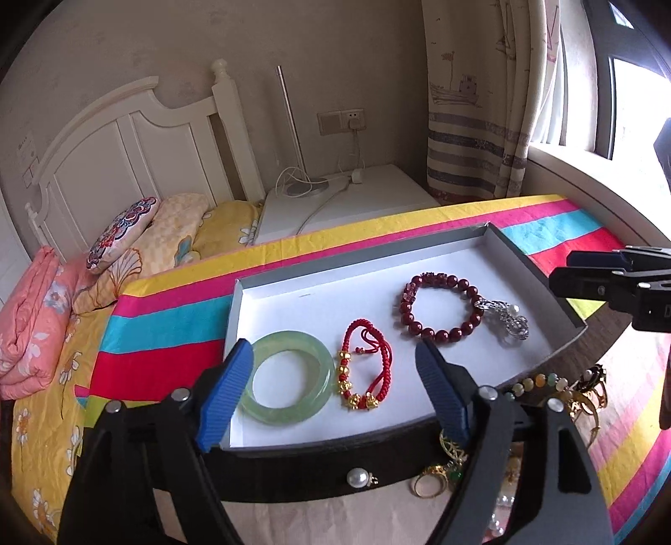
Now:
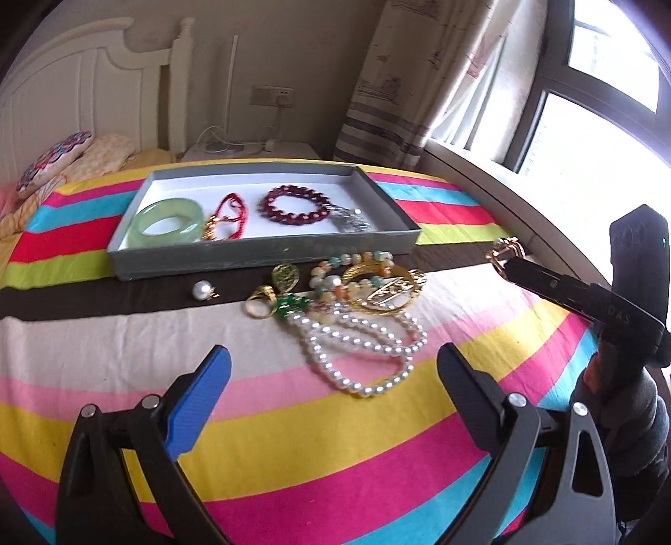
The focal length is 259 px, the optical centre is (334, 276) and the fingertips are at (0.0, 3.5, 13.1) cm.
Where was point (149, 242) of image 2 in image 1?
[271, 419]
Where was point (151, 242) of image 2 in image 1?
[275, 420]
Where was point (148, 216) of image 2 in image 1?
[256, 361]
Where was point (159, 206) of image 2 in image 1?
[266, 347]
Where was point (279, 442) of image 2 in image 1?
out of view
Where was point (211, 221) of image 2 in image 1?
[343, 362]
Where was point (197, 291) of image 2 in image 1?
[353, 481]
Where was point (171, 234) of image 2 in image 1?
[300, 406]
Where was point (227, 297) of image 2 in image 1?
[389, 480]
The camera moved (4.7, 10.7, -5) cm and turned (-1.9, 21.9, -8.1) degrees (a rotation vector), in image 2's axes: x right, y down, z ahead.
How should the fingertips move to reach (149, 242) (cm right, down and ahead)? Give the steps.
Match in image 1: (271, 419)
Lens distortion: too large to triangulate
Depth by eye ≈ 17.4 cm
Right of the camera ≈ -15.5 cm
Down from the camera ≈ -2.8 cm
From the fingertips = (right, down, depth) - fingertips = (-15.5, -2.8, 17.4) - (0.0, 3.5, 13.1) = (-15.5, -6.3, 4.3) cm
Would closing now pinch that exact spot? no
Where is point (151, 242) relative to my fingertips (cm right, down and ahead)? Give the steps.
Match in image 1: (275, 420)
Lens distortion: too large to triangulate
Depth by eye ≈ 17.5 cm
Right of the camera ≈ -15.2 cm
Down from the camera ≈ -2.8 cm
From the fingertips = (right, down, depth) - fingertips = (-15.2, -2.8, 17.5) - (0.0, 3.5, 13.1) = (-15.2, -6.3, 4.4) cm
Would closing now pinch that exact spot? no
